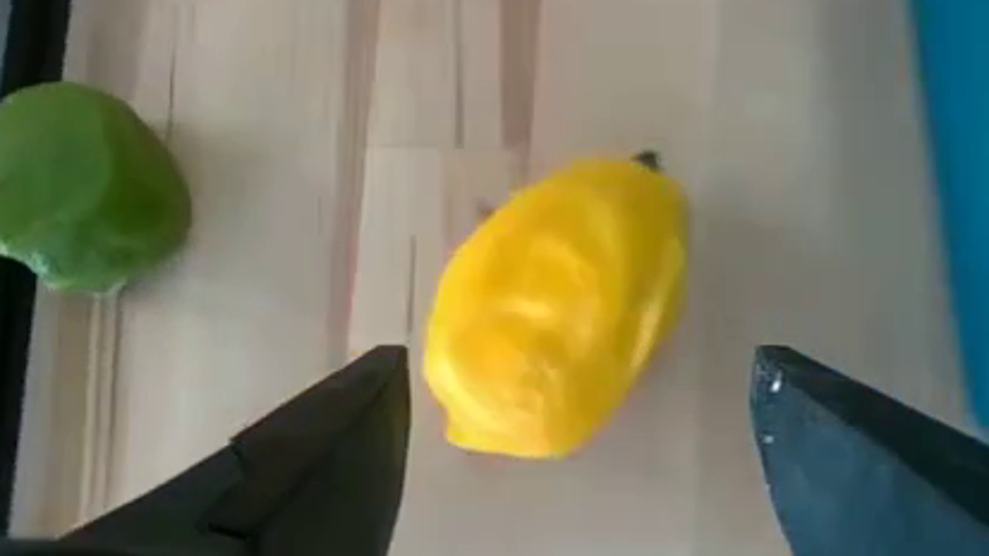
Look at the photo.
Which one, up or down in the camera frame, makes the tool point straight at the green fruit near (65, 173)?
Up in the wrist-cam view.

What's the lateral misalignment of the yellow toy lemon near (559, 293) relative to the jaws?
From here, 3 mm left.

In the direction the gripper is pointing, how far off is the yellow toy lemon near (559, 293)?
The yellow toy lemon near (559, 293) is 37 mm ahead.

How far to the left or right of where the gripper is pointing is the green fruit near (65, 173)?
It's 114 mm left.

